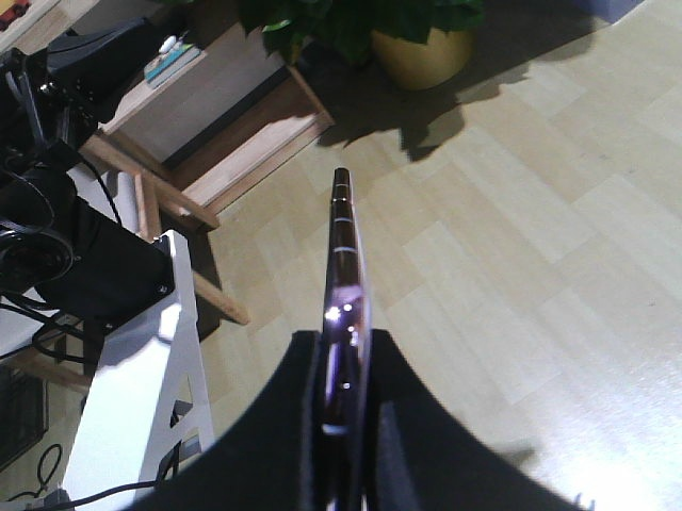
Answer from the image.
<question>How much is the distance from the potted plant near (425, 53) to the spot at pixel (521, 25)?</question>
<answer>About 33 cm.</answer>
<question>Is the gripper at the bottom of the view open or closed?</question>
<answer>The gripper looks closed, with its dark parts together in a single narrow shape.</answer>
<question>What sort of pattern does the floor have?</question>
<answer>Pale wood-look planks</answer>
<question>What's the camera depth reading for the potted plant near (425, 53)?</question>
<answer>It's roughly 156 cm from the lens.</answer>
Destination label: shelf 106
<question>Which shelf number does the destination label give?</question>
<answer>The label gives shelf 106.</answer>
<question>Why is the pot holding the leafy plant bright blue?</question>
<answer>The pot isn't blue; it is a yellowish gold colour.</answer>
